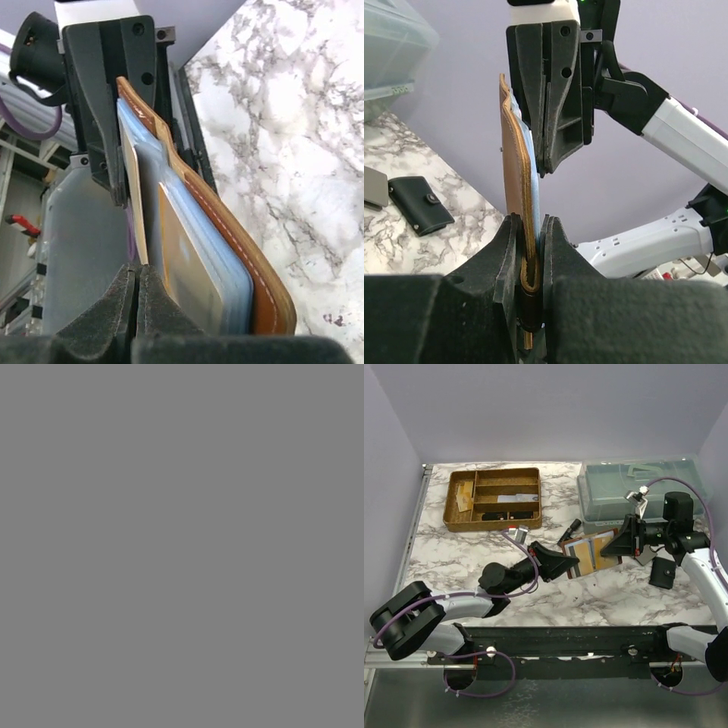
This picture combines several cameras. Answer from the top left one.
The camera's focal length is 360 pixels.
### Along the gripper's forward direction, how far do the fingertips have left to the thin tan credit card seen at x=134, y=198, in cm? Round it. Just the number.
5

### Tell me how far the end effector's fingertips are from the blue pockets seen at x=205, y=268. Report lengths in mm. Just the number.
42

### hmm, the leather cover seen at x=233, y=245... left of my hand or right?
right

